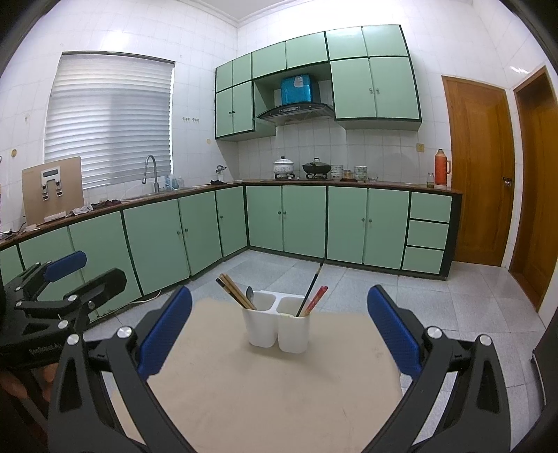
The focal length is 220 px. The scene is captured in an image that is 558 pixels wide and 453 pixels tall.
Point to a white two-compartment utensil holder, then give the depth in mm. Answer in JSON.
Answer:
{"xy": [277, 325], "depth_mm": 422}

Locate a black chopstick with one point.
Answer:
(307, 294)

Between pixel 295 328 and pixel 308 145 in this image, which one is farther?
pixel 308 145

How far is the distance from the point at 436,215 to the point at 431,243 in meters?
0.24

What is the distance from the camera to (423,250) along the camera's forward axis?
1.50m

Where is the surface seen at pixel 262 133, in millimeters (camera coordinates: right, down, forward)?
(-213, -1122, 2354)

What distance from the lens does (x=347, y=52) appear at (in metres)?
1.42

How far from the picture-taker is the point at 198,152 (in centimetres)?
230.2

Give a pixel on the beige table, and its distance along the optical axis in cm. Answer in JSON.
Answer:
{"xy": [265, 390], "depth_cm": 33.4}

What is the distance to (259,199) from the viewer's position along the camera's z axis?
7.362ft

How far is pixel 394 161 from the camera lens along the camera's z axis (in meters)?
1.92

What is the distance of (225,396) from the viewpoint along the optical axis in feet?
1.03

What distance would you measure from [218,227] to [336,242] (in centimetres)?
113.0

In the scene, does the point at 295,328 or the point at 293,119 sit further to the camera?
the point at 293,119

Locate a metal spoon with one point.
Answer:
(249, 295)

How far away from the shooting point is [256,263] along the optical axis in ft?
7.01

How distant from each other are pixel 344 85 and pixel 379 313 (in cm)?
204.9

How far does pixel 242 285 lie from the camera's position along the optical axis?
5.622 feet

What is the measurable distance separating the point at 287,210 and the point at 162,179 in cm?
135.6

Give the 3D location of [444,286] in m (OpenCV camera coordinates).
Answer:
(1.396, 0.497, 1.378)

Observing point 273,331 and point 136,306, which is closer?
point 273,331
